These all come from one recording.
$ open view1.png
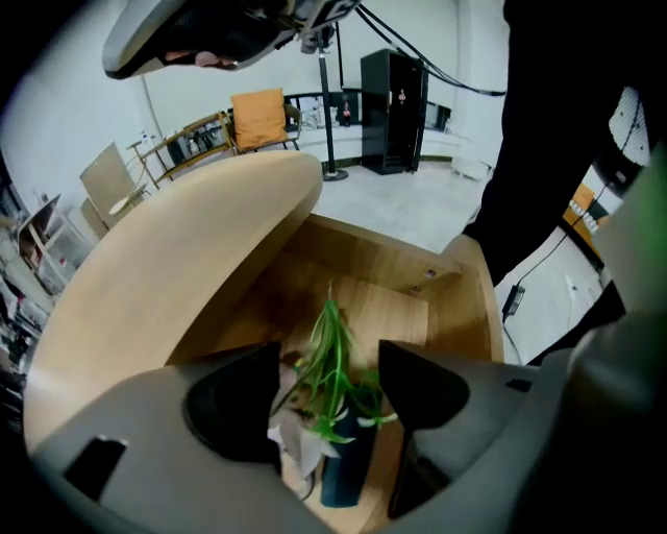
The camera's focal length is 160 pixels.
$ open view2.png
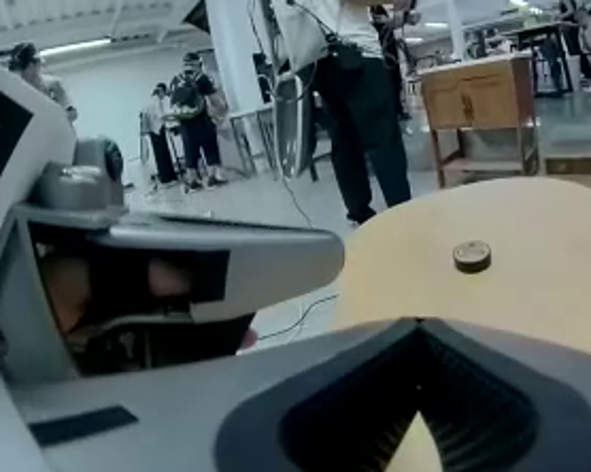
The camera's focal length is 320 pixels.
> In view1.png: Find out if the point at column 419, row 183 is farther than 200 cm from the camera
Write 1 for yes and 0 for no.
0
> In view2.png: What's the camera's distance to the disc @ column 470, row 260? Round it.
39 cm
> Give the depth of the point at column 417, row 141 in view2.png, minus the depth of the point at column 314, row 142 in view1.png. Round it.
99 cm
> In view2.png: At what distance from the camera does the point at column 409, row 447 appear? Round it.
25 cm
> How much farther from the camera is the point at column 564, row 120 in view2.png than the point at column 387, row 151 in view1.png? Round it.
33 cm
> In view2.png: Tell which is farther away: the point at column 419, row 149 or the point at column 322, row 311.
The point at column 419, row 149
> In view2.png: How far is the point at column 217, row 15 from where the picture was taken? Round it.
366 cm
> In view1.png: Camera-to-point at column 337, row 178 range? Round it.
124 cm
